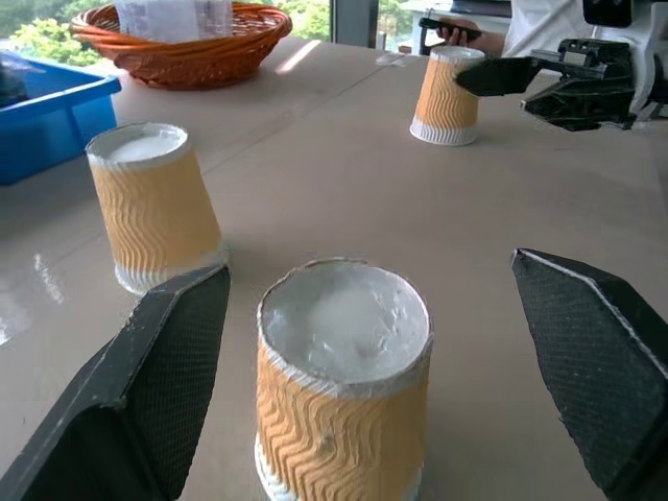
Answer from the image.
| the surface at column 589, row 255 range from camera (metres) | 0.28 |
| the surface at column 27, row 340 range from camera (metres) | 0.22 |
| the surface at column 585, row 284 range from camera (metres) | 0.07 |
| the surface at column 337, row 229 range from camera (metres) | 0.31 |
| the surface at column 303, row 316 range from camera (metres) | 0.12 |
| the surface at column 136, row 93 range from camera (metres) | 0.52 |
